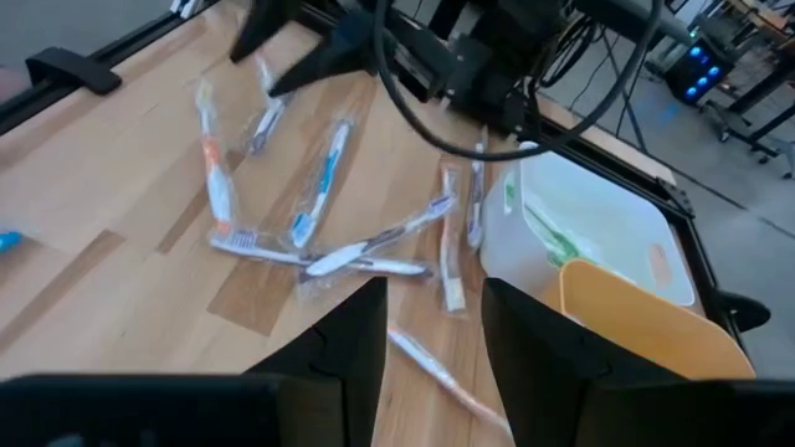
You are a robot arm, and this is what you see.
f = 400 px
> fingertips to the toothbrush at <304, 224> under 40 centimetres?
yes
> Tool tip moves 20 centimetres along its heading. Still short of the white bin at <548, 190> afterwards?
yes
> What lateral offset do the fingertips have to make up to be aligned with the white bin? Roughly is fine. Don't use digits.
sixteen centimetres right
